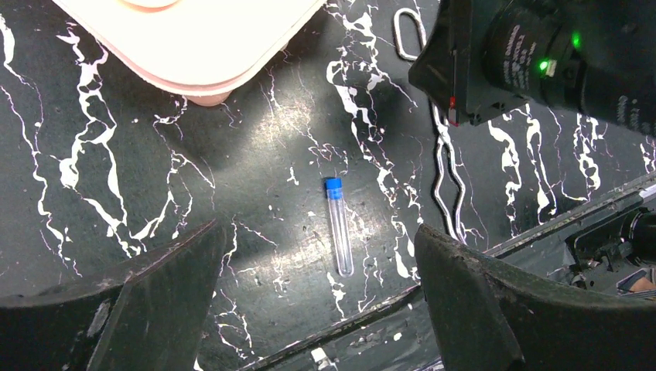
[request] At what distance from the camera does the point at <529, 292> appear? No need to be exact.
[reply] 3 inches.
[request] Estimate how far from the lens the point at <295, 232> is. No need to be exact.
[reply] 11 inches, roughly.
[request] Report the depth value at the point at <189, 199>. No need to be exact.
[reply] About 10 inches.
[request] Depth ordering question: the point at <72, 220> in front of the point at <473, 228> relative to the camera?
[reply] Yes.
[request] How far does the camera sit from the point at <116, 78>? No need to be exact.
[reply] Roughly 9 inches from the viewpoint.
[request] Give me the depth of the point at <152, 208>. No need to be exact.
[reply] It's 10 inches away.
